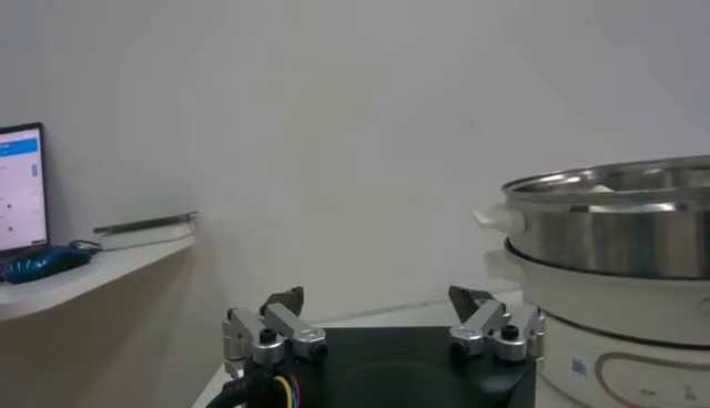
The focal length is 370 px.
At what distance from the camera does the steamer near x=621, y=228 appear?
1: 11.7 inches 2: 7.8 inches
1
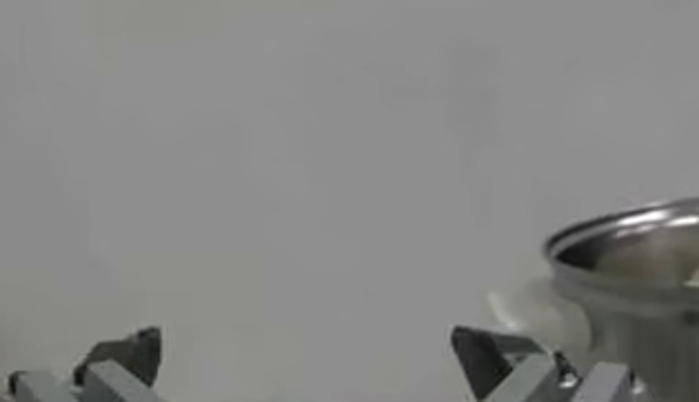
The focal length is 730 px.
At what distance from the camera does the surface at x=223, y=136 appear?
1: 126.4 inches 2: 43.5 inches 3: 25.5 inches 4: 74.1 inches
3
